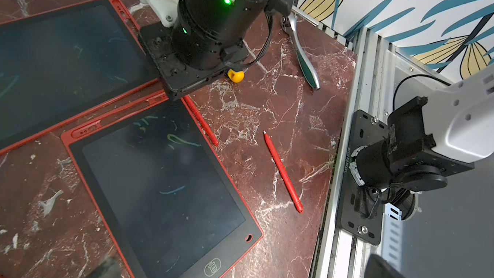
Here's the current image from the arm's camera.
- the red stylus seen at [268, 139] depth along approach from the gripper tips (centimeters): 25
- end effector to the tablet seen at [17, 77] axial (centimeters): 21
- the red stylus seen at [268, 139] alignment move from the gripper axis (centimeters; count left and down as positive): [-4, 9]
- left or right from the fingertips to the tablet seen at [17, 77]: left
